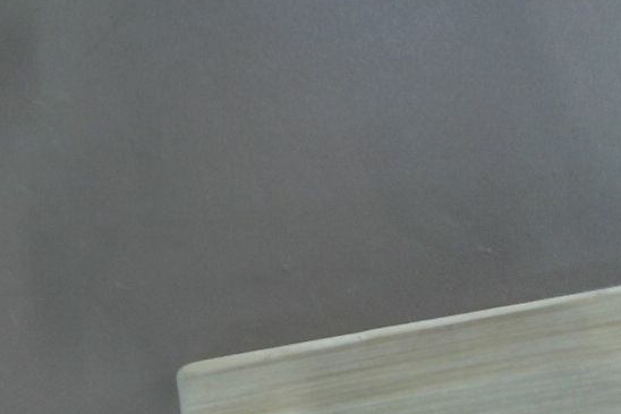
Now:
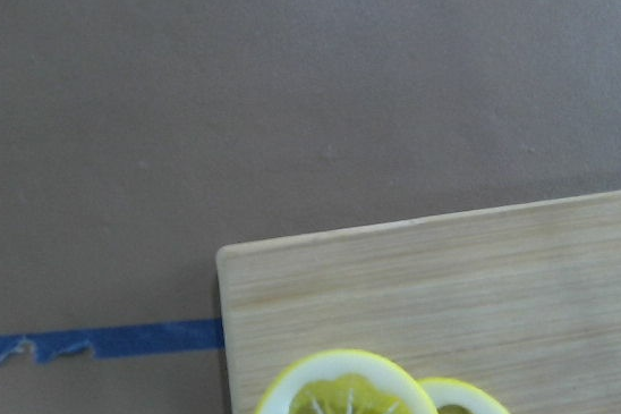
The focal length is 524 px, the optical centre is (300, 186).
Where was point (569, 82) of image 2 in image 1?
[525, 178]
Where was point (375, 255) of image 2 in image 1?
[324, 373]
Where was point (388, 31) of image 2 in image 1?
[342, 140]
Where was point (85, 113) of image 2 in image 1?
[67, 237]
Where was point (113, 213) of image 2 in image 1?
[92, 331]
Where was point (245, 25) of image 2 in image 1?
[208, 145]
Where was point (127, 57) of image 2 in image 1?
[103, 182]
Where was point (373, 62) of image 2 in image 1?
[328, 172]
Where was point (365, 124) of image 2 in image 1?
[322, 233]
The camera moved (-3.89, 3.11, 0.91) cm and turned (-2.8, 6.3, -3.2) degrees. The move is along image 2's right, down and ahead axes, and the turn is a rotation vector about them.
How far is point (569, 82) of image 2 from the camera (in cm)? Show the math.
Same point in image 1: (525, 178)
Lens distortion: small
Corrected for the turn = (525, 178) rotated by (2.8, -6.3, 3.2) degrees = (461, 164)
Disparity in x = 461 - 569 = -108 px
Pixels from centre = 461 - 300 = 161 px
Depth = (focal length × move right - pixels from centre × move ahead) / disparity = (524 × (-3.89) - 161 × 0.91) / (-108) = (-2038.36 - 146.51) / (-108) = -2184.87 / (-108) = 20.2 cm
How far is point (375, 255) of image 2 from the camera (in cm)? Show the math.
Same point in image 1: (324, 373)
Lens distortion: small
Corrected for the turn = (324, 373) rotated by (2.8, -6.3, 3.2) degrees = (257, 344)
Disparity in x = 257 - 375 = -118 px
Pixels from centre = 257 - 300 = -43 px
Depth = (focal length × move right - pixels from centre × move ahead) / disparity = (524 × (-3.89) - (-43) × 0.91) / (-118) = (-2038.36 - (-39.13)) / (-118) = -1999.23 / (-118) = 16.9 cm
